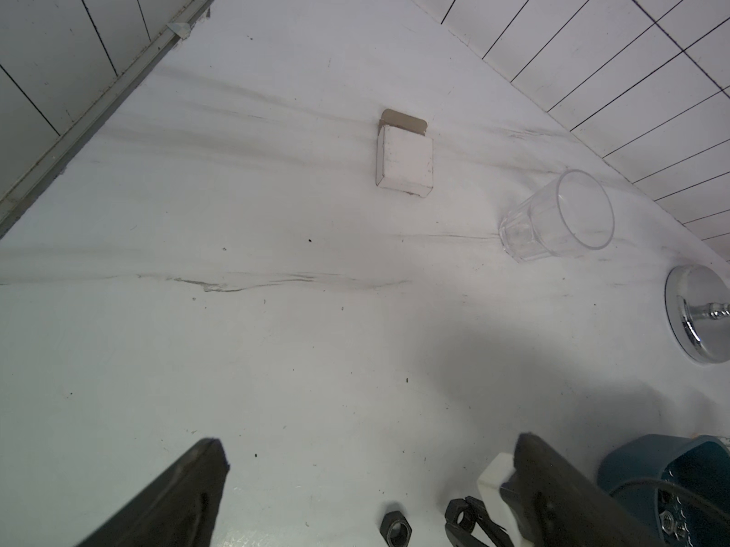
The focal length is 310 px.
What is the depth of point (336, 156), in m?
0.329
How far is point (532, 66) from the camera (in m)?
0.445
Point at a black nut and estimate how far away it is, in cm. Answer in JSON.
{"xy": [395, 528], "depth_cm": 27.3}
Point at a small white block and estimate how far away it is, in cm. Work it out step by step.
Location: (404, 149)
Edge pixels: (404, 191), (406, 130)
Size in pixels = √((406 - 404)² + (191 - 130)²) = 61 px
True size ≈ 6.5 cm
Depth = focal length × true size / size in pixels = 310 × 6.5 / 61 = 33.0 cm
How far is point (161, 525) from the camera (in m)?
0.068
